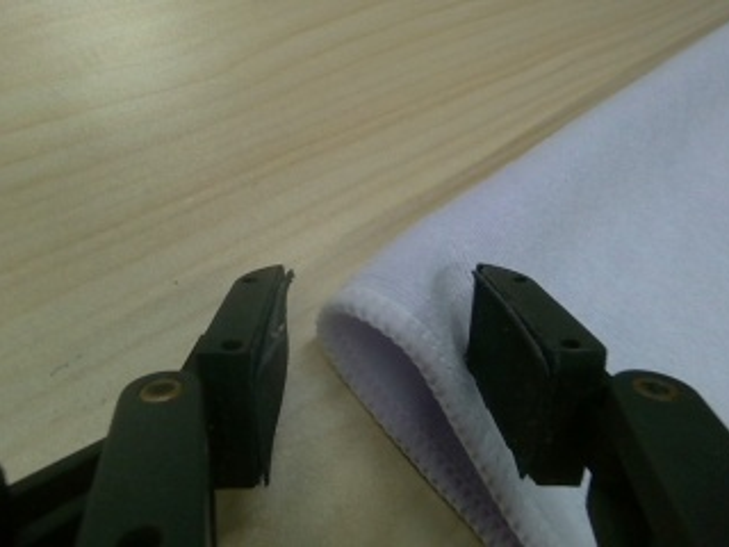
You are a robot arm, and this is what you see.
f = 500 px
From the viewpoint of this photo, the spot at pixel (336, 67) is 171mm away.
The depth of the cloth at (670, 172) is 183mm.
From the viewpoint of this photo, the spot at pixel (374, 53) is 181mm away.
The vector from the spot at pixel (126, 30) to the cloth at (670, 172) has a length of 192mm.
Between the spot at pixel (402, 85) and the spot at pixel (322, 509), the one closer to the camera is the spot at pixel (322, 509).
In this image, the depth of the spot at pixel (472, 509) is roughly 93mm.
The estimated depth of the spot at pixel (126, 30) from the camera is 153mm.
Going straight from the spot at pixel (374, 53) to the spot at pixel (402, 85) covers 17mm.
